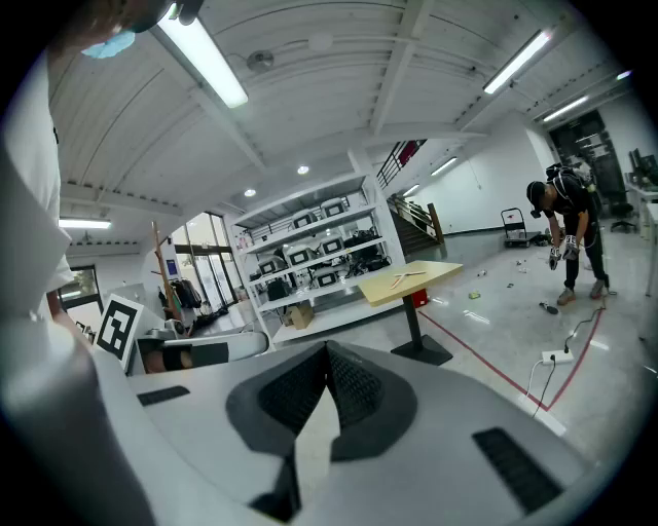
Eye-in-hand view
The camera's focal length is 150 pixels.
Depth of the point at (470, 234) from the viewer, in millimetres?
3977 millimetres

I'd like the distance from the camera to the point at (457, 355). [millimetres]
888 millimetres

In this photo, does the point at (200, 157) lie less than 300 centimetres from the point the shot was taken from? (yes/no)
Yes

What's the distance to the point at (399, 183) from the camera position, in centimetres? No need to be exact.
521 centimetres

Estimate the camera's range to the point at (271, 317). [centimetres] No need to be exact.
296 centimetres

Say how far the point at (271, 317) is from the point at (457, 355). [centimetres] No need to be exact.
300 centimetres

